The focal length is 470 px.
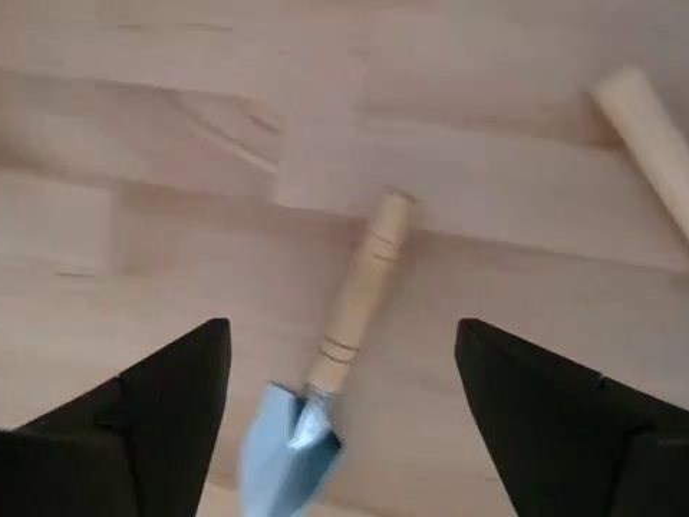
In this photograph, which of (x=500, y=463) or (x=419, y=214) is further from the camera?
(x=419, y=214)

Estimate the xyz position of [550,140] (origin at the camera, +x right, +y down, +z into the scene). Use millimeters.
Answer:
(87, -50, 205)

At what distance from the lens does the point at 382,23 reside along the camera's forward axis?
0.678ft

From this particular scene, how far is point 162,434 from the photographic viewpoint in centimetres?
6.7

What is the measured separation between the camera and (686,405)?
209 mm

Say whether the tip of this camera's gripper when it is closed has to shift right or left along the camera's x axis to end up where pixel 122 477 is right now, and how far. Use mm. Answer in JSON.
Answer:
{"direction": "left", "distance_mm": 28}

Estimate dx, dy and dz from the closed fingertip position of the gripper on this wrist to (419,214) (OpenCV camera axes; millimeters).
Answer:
(32, -40, 102)

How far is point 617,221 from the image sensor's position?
20.6 centimetres

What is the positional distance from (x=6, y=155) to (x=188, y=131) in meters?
0.101

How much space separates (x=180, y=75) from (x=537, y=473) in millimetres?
214

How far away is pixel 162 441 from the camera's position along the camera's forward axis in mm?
67

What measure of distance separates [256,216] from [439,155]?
88 mm

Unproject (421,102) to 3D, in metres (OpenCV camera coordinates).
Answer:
(0.033, -0.068, 0.208)

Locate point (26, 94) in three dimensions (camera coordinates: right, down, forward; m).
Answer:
(-0.161, -0.084, 0.222)

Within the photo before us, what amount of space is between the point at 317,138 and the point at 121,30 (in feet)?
0.362

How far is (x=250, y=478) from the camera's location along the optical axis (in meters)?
0.225

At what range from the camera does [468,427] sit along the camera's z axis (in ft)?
0.712

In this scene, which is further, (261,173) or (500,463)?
(261,173)

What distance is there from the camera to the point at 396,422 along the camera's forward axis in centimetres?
22.0

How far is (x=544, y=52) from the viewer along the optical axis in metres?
0.203

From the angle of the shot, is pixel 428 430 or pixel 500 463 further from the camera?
pixel 428 430

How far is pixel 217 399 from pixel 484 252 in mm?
150

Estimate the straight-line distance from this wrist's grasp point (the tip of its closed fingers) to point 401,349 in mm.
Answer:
112

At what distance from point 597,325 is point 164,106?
0.221 metres

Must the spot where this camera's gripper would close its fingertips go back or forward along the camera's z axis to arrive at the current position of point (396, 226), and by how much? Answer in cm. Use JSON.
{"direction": "forward", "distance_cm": 9.1}
